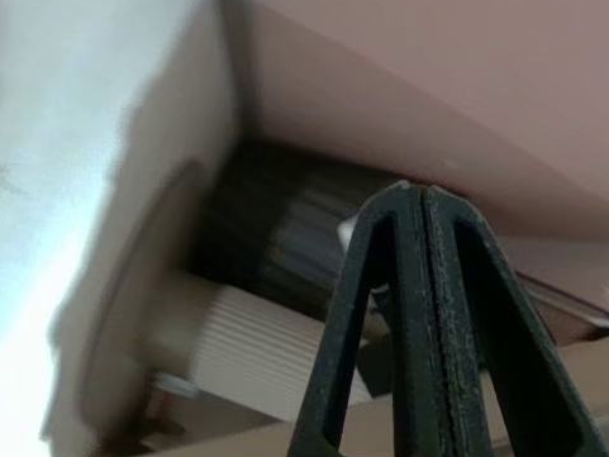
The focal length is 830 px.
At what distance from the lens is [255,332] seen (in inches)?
41.62

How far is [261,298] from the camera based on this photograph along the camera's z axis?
1.096 meters

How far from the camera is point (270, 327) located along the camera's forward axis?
105.7 centimetres

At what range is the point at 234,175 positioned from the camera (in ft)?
3.868

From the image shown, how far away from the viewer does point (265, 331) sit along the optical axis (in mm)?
1056

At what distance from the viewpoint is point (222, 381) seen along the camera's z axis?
1.073m
